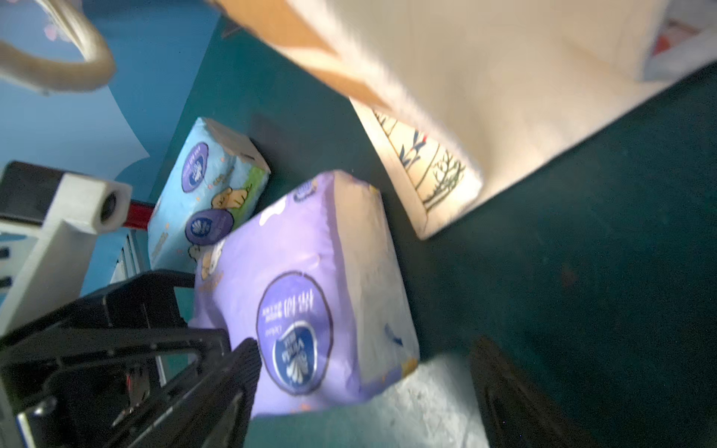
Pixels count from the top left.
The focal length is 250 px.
How far ahead of your fingertips is the purple pack near [300, 283], counting only the way the gripper faces, in millimetres?
27mm

Seen from my wrist camera, is the purple pack near [300, 283] above or below my line, and how far, in millimetres?
11mm up

How far apart sideways are the gripper tips and the purple pack near [300, 283], and in what direction, in millimetres?
27mm left

